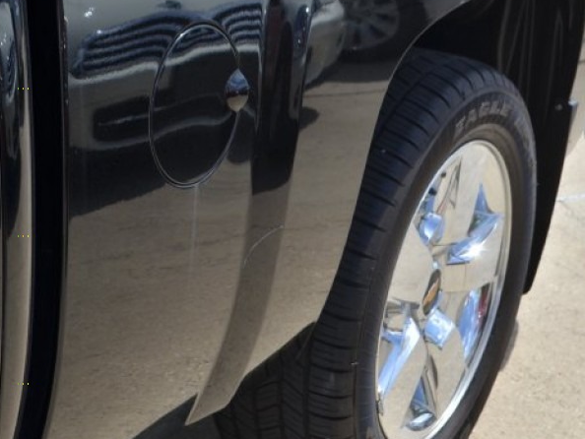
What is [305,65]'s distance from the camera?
1.65 m

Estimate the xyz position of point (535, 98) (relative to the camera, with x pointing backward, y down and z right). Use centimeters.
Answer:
(-259, -26, 52)

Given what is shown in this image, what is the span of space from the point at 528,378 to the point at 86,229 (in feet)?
5.92

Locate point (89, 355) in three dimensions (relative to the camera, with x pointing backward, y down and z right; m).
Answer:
(-1.52, 0.17, -0.25)

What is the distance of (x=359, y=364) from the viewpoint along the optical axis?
6.76ft

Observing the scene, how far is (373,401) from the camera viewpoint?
2.16m

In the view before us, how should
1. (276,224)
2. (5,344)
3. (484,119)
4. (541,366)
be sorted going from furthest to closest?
1. (541,366)
2. (484,119)
3. (276,224)
4. (5,344)

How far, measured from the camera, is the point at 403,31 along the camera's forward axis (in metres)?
1.85

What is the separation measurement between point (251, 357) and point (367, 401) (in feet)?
1.23

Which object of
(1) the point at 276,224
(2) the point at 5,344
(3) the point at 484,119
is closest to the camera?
(2) the point at 5,344

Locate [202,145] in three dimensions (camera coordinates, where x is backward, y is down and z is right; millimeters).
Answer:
(-1522, -93, -112)

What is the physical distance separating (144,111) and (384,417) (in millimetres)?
1038

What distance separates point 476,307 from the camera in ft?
8.44

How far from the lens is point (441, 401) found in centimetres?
248

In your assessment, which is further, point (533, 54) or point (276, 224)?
point (533, 54)

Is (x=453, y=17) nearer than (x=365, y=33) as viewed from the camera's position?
No

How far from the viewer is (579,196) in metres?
4.09

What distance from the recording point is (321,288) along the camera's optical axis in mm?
1889

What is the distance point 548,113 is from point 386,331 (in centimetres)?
67

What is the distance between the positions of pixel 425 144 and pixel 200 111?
61 centimetres

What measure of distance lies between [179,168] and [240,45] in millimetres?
174

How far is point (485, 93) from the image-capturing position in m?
2.16

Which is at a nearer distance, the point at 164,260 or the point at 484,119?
the point at 164,260
